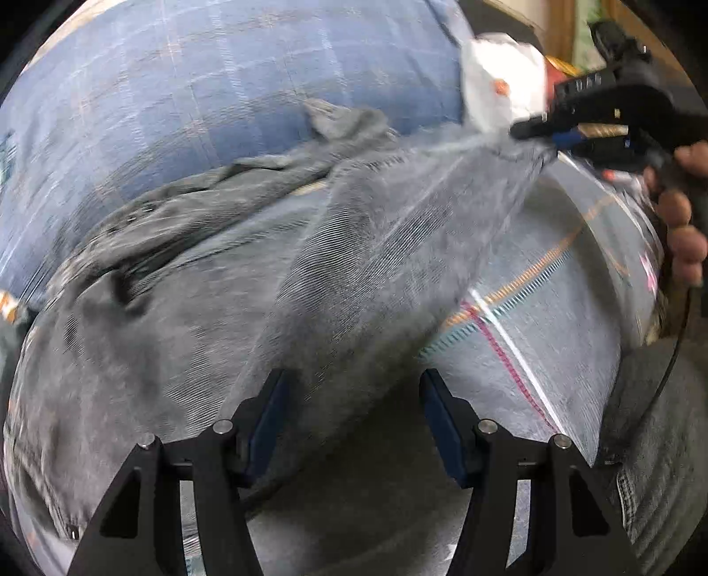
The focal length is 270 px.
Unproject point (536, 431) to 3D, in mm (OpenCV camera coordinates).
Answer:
(99, 69, 110)

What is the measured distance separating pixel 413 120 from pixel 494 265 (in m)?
0.418

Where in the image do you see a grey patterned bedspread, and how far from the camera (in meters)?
(553, 319), 0.149 meters

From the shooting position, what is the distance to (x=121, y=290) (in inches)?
6.59

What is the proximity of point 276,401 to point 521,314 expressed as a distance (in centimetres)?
15.2

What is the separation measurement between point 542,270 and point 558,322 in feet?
0.162

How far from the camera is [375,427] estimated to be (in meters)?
0.119

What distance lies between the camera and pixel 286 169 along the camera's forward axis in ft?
0.878

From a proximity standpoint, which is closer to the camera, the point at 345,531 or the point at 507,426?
the point at 345,531

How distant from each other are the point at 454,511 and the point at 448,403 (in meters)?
0.063

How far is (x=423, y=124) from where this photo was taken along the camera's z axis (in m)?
0.452

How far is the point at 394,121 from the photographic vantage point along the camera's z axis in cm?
42.4

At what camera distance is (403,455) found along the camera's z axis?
0.111m

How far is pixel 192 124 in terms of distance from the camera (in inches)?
10.64

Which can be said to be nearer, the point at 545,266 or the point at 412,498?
the point at 412,498

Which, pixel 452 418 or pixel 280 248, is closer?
pixel 452 418

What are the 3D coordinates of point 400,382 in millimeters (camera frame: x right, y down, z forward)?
(24, 39, 131)

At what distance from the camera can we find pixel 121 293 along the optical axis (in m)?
0.166
